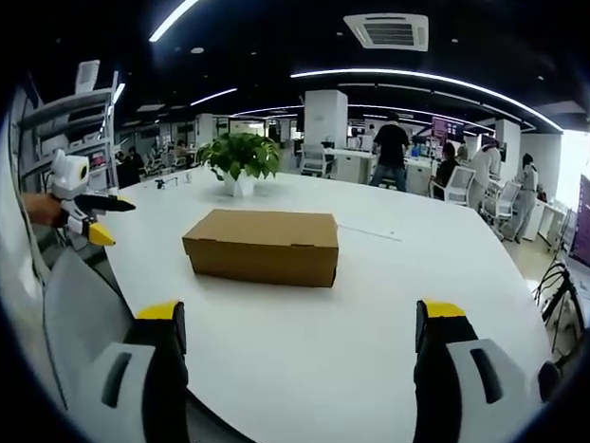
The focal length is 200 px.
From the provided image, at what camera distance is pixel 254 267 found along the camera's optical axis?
36.2cm

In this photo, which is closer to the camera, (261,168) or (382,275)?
(382,275)

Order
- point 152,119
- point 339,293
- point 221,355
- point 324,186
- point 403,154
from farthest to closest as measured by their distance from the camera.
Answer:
1. point 152,119
2. point 403,154
3. point 324,186
4. point 339,293
5. point 221,355

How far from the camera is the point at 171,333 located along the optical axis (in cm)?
6.7

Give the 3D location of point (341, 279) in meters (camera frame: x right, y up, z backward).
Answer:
(0.094, -0.117, -0.384)

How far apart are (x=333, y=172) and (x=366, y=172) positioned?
2.011 feet

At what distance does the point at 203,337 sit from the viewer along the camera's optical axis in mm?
247

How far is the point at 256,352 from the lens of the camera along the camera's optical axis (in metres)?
0.235

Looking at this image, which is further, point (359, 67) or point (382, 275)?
point (359, 67)

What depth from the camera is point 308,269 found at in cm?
35.1

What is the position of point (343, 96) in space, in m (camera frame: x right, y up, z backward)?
(1.483, 3.836, -5.141)

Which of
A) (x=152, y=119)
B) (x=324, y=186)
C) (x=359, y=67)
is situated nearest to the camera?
(x=324, y=186)

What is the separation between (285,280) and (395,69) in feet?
14.516

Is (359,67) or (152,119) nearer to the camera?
(359,67)

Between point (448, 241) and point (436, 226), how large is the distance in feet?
0.383

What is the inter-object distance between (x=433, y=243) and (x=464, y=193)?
238.2 cm

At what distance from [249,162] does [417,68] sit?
4149 millimetres

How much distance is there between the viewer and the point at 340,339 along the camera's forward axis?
10.07 inches

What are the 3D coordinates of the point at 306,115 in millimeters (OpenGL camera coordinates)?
(369, 3419, -5799)

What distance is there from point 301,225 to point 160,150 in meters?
6.854

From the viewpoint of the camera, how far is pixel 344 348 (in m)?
0.239

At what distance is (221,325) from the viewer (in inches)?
10.77

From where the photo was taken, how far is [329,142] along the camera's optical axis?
17.143 ft
